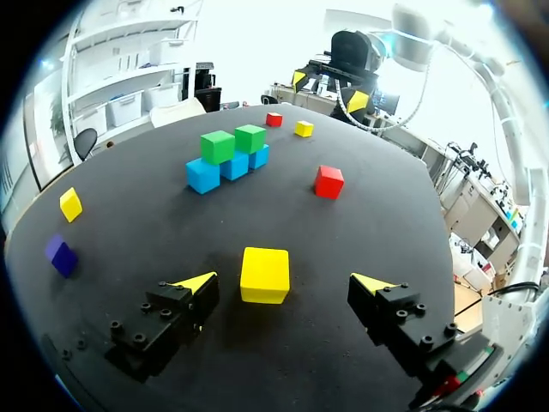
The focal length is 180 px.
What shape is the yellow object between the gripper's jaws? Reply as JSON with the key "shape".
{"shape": "cube"}
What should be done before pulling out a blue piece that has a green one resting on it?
Lift the green piece off first
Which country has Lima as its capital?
Lima is the capital of Peru.
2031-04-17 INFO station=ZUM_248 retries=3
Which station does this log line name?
The log line names station ZUM_248.
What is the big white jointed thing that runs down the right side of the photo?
A robot arm
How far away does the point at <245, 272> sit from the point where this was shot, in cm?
10.7
